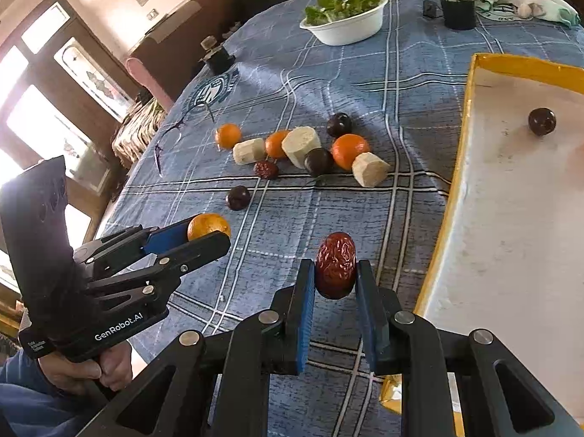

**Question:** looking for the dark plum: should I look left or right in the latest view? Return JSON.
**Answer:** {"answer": "right"}

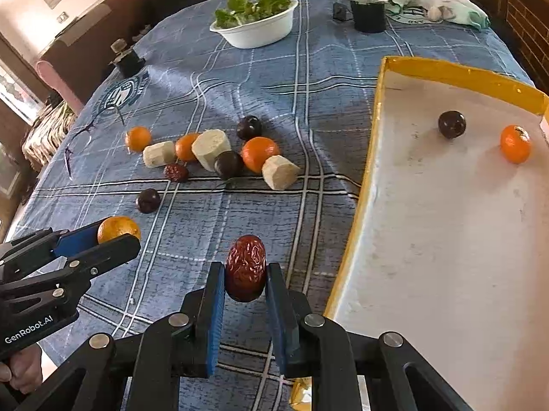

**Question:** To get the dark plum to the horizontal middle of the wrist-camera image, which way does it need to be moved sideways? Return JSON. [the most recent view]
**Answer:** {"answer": "left"}

